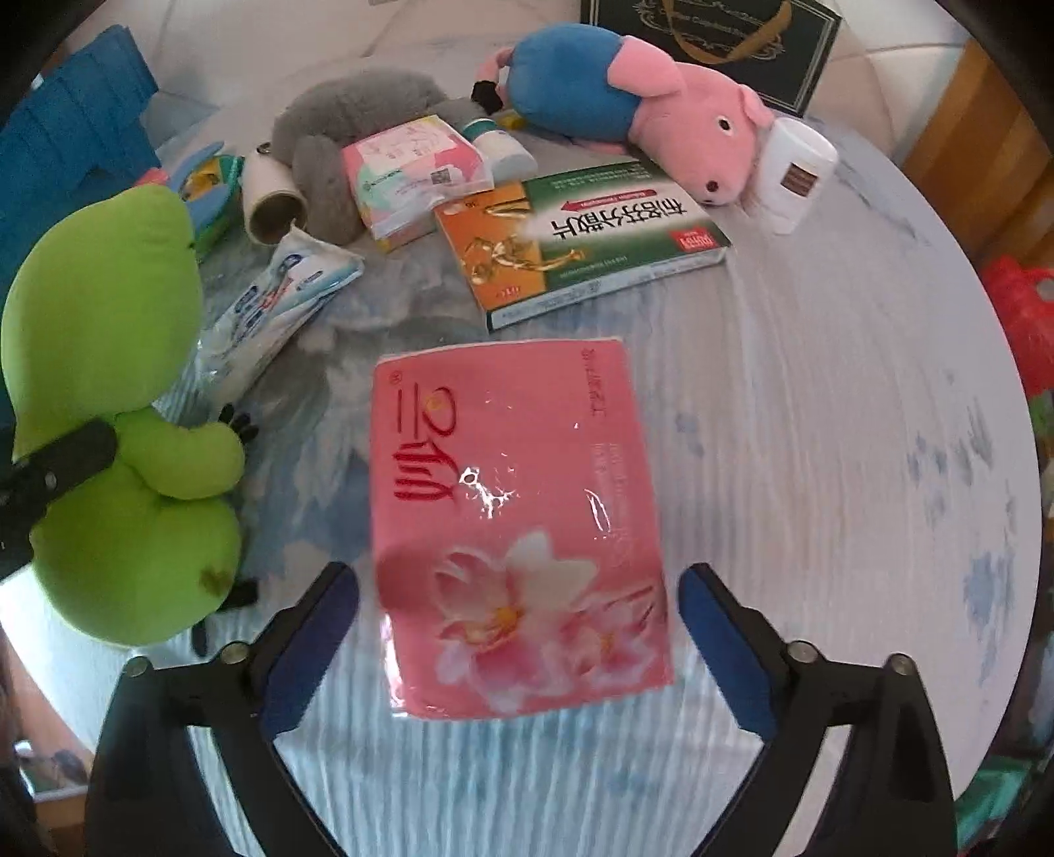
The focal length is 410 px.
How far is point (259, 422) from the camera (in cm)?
18.3
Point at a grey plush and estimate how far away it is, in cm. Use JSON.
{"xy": [316, 135], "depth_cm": 17.9}
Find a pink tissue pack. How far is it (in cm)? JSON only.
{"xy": [518, 560], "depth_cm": 11.1}
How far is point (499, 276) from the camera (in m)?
0.176
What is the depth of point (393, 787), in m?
0.131
